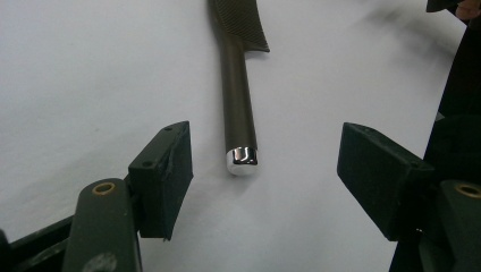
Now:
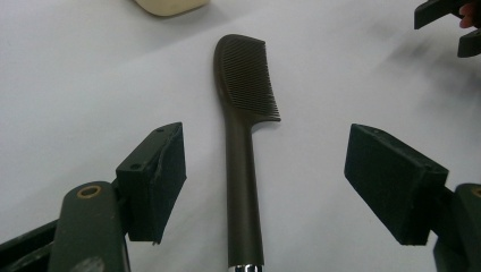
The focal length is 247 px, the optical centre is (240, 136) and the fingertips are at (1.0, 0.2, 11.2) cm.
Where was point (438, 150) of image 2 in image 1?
[404, 105]
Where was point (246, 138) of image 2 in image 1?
[240, 60]
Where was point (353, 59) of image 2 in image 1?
[334, 14]
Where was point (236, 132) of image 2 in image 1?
[231, 52]
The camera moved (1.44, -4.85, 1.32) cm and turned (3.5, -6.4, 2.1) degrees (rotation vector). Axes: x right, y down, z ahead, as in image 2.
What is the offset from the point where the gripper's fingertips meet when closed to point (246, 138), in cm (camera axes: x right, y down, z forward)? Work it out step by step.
In image 1: (240, 60)
Lens distortion: small
With the camera's turn undone = (240, 60) rotated by (-3.5, 6.4, -2.1) degrees = (265, 75)
Disparity in y = 75 - 138 = -63 px
Pixels from centre = 75 - 136 = -61 px
Depth = (focal length · move down - pixels from centre · move ahead) / disparity = (247 · (-4.85) - (-61) · 1.32) / (-63) = (-1197.95 - (-80.52)) / (-63) = -1117.43 / (-63) = 17.7 cm
Right of the camera = (x - centre x) · depth / focal length = (246 - 240) · 17.7 / 247 = 0.4 cm
Down from the camera = (y - centre y) · depth / focal length = (138 - 136) · 17.7 / 247 = 0.1 cm
From the fingertips = (right, down, depth) - fingertips = (0.4, 0.1, 17.7) - (1.0, 0.2, 11.2) = (-0.6, -0.1, 6.5) cm
Would closing now pinch that exact spot? no
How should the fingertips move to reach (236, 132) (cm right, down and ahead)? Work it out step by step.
In image 1: (231, 52)
Lens distortion: small
With the camera's turn undone = (231, 52) rotated by (-3.5, 6.4, -2.1) degrees = (256, 68)
Disparity in y = 68 - 132 = -64 px
Pixels from centre = 68 - 136 = -68 px
Depth = (focal length · move down - pixels from centre · move ahead) / disparity = (247 · (-4.85) - (-68) · 1.32) / (-64) = (-1197.95 - (-89.76)) / (-64) = -1108.19 / (-64) = 17.3 cm
Right of the camera = (x - centre x) · depth / focal length = (236 - 240) · 17.3 / 247 = -0.3 cm
Down from the camera = (y - centre y) · depth / focal length = (132 - 136) · 17.3 / 247 = -0.3 cm
From the fingertips = (right, down, depth) - fingertips = (-0.3, -0.3, 17.3) - (1.0, 0.2, 11.2) = (-1.3, -0.5, 6.1) cm
Would closing now pinch that exact spot? no
